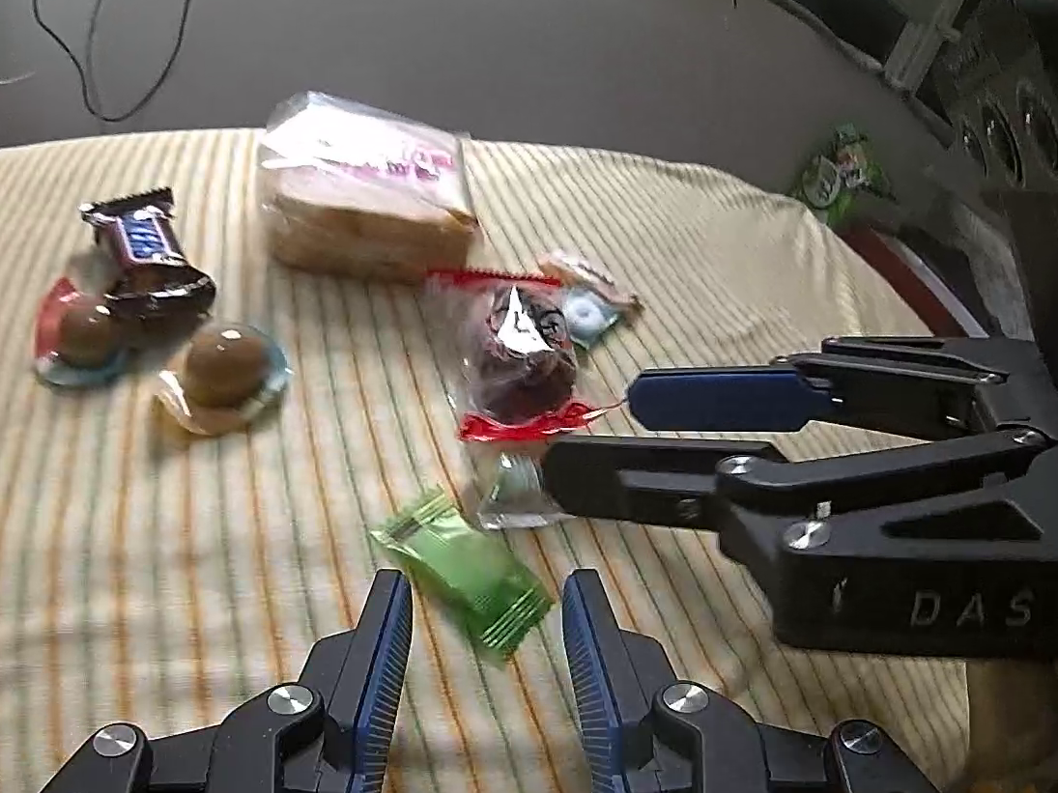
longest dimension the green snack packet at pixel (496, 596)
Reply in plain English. The longest measurement of the green snack packet at pixel (496, 596) is around 4.8 centimetres.
